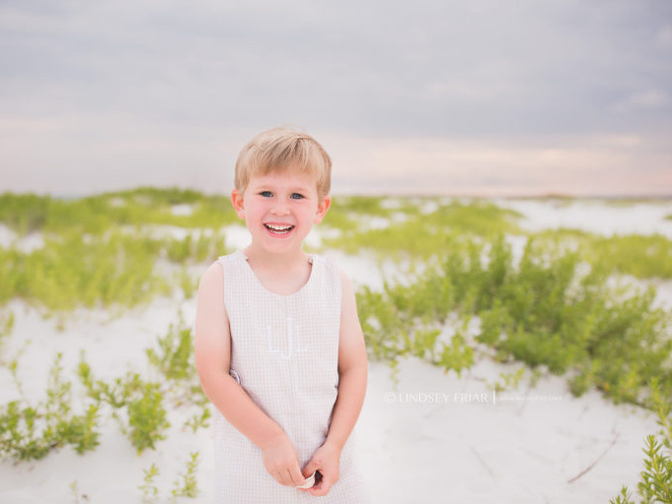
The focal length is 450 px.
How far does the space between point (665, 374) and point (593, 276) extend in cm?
103

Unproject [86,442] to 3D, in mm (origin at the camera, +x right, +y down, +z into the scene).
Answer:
(-1308, 996, 2347)

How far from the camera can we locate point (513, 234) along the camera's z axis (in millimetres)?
8570

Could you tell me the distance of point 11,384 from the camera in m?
2.96

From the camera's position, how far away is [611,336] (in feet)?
12.0

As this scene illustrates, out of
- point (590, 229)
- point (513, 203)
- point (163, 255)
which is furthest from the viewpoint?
point (513, 203)

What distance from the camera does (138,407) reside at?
238 centimetres

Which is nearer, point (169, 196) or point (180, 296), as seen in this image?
point (180, 296)

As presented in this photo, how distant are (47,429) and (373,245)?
4522 mm

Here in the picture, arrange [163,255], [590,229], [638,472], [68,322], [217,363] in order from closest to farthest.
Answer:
[217,363] < [638,472] < [68,322] < [163,255] < [590,229]

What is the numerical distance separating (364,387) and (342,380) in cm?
9

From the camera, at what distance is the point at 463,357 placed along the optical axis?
2.98 meters

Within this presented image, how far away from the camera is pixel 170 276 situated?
5184 mm

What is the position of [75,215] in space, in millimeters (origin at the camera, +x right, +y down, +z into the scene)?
(-4234, -600, 7275)

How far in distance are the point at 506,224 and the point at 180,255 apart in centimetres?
777

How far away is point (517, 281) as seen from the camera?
13.2 ft

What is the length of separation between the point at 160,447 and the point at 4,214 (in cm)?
638

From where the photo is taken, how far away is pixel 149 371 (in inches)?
123

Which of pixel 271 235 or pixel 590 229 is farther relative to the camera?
pixel 590 229

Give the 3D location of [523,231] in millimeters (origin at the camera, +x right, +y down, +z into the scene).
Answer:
(3883, -418, 9499)

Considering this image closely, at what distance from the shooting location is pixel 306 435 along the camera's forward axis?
1.68 m

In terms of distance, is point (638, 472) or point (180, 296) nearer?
point (638, 472)

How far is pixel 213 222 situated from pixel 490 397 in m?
5.37
